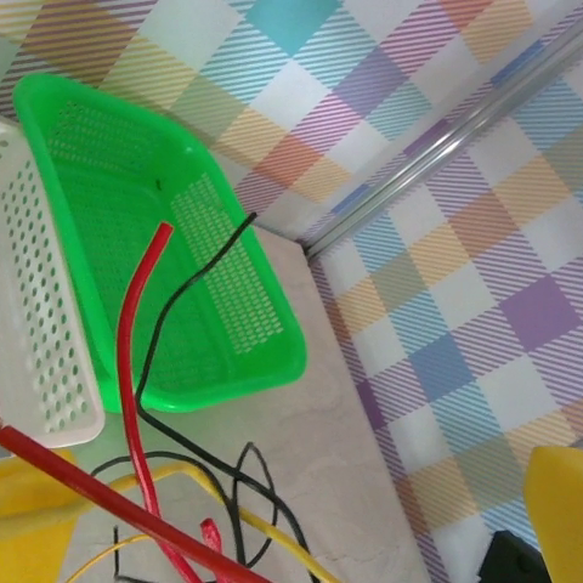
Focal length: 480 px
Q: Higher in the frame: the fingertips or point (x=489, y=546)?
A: The fingertips
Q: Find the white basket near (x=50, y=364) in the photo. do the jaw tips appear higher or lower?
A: Lower
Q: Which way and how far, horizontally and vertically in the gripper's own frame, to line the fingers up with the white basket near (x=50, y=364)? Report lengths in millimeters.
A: Left 197 millimeters; down 144 millimeters
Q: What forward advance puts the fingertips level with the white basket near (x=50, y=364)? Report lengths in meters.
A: 0.246 meters
